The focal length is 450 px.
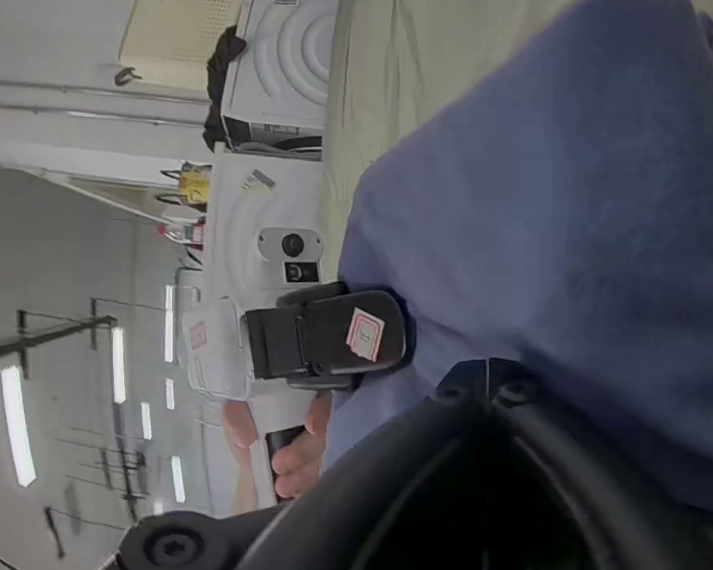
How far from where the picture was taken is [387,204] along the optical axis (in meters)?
0.165

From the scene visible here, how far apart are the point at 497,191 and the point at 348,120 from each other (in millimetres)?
688

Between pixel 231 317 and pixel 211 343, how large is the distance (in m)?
0.022

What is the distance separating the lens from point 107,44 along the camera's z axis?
203.6 centimetres

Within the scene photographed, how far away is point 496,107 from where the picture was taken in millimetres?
98

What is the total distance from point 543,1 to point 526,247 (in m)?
0.107

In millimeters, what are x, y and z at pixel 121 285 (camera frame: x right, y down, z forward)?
(-2208, 116, 3991)

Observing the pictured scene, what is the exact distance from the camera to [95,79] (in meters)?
2.044

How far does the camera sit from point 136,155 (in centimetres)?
211.2

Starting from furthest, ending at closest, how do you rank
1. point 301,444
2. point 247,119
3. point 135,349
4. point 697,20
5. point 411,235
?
point 135,349 > point 247,119 > point 301,444 > point 411,235 > point 697,20

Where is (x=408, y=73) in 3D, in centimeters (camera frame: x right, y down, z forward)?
(3.7, -16.7, 33.2)

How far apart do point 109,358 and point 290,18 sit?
376.0cm

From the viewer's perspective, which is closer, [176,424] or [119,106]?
[119,106]

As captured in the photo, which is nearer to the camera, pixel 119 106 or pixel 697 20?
pixel 697 20

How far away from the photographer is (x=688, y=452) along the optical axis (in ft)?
0.216

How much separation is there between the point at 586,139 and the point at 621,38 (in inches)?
0.85

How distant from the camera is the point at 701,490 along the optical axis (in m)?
0.064

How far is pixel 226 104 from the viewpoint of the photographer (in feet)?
4.255

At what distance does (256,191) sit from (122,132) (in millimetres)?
1286

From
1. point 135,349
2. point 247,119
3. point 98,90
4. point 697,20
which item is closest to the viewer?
point 697,20

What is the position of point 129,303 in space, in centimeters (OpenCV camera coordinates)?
(-212.5, 26.5, 400.4)

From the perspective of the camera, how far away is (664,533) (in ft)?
0.159

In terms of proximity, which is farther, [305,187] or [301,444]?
[305,187]
